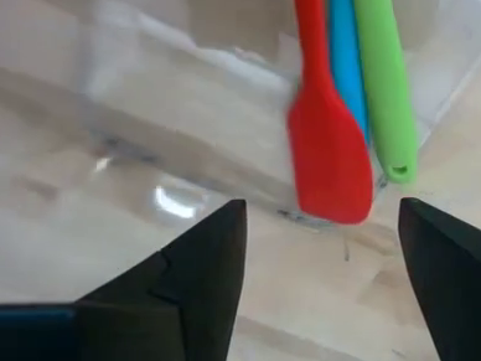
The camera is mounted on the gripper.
fingertips—the red spatula at (325, 143) distance? Round it. Reply in plain English.
Answer: My estimate: 7 centimeters.
